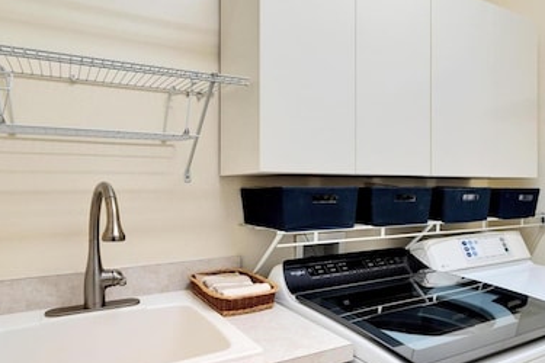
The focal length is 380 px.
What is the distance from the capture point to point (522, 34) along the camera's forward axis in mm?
2000

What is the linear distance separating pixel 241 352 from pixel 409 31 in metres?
1.37

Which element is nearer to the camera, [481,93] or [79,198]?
[79,198]

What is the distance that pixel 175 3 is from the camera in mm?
1469

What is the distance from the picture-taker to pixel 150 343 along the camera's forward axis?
4.07 ft

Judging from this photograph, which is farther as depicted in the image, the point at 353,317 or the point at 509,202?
the point at 509,202

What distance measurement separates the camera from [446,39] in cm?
170

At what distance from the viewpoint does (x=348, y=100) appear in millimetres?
1415

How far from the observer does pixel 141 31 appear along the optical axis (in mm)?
1404

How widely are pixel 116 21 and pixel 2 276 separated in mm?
955

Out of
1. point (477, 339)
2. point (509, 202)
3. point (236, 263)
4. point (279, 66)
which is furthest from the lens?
point (509, 202)

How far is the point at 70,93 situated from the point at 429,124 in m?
1.39

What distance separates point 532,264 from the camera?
2.01m

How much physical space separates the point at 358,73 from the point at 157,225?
3.10 feet

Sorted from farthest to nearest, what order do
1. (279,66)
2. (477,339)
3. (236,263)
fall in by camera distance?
(236,263)
(279,66)
(477,339)

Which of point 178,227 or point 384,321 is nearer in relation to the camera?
point 384,321

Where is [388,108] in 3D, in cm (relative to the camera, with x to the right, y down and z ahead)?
(45, -28, 152)

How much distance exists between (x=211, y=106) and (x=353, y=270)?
0.88 meters

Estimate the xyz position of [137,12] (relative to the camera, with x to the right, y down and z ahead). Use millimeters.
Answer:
(-503, -623, 1399)

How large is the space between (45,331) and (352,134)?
1.21m

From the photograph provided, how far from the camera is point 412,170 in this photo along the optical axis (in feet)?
5.17

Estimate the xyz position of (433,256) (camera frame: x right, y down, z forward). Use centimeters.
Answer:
(71, 34, 172)

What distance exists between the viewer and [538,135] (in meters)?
2.18
